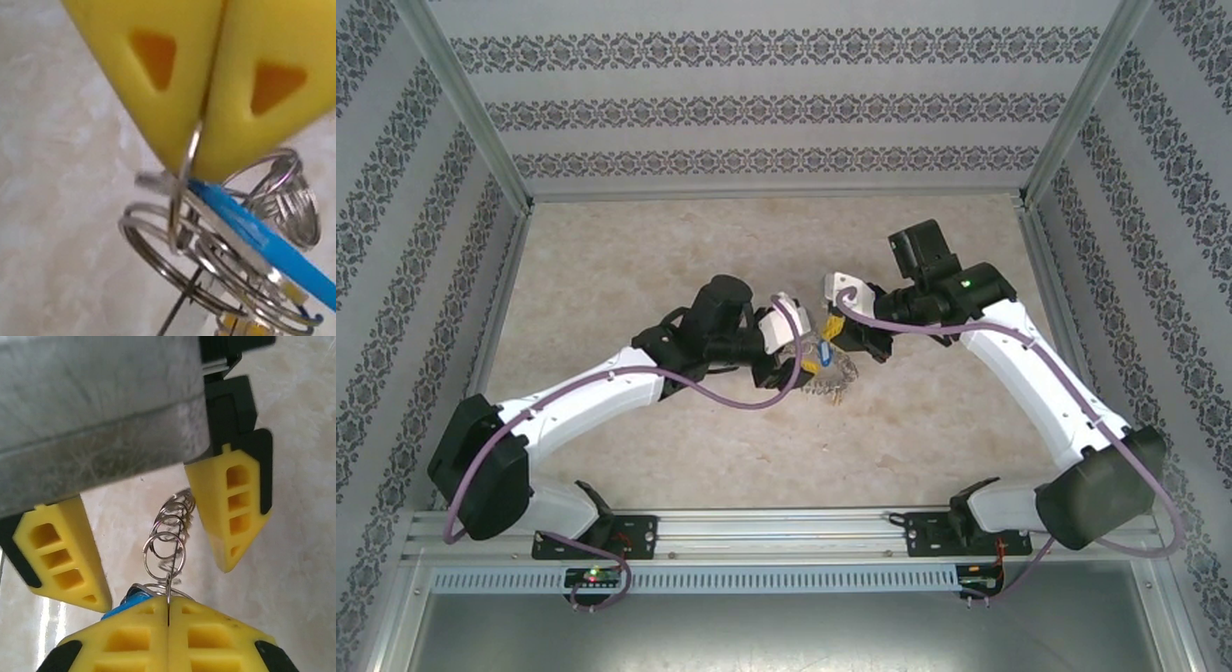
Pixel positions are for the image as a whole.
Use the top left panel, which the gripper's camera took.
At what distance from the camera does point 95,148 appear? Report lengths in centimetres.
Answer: That's 36.7 centimetres.
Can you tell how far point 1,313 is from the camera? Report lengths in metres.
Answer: Approximately 0.301 metres.
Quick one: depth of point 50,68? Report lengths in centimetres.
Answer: Looks like 41.3 centimetres.
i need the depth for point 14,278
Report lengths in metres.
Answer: Point 14,278 sits about 0.314 metres away.
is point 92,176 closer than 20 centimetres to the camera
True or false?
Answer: false
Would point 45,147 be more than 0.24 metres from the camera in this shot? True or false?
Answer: true
